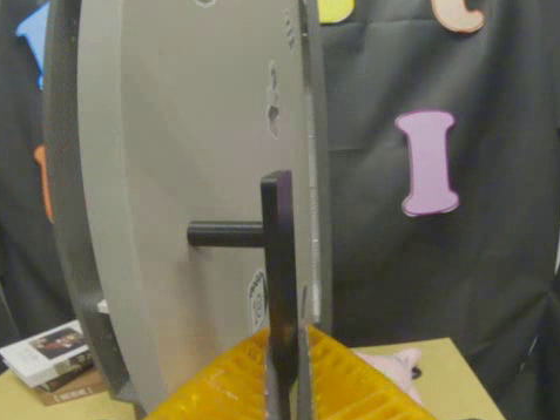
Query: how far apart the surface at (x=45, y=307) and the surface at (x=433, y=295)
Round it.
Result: 116 cm
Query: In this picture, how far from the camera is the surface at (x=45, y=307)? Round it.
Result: 103 cm
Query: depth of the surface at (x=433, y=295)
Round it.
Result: 93 cm
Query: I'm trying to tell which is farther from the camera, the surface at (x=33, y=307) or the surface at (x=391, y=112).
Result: the surface at (x=33, y=307)
